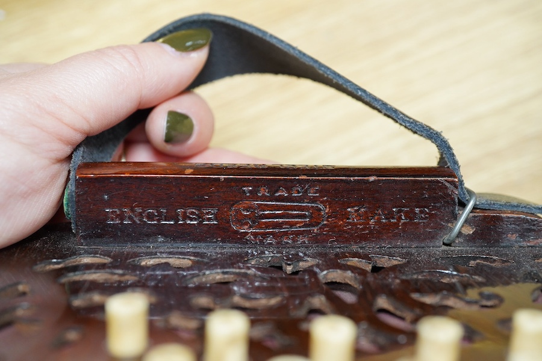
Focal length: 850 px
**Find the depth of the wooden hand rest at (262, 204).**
20.1 cm

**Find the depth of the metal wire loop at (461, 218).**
20.6 cm

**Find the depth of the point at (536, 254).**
20.7 cm

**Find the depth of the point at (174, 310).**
17.8 cm

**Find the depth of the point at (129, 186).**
19.7 cm

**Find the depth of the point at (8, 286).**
18.5 cm

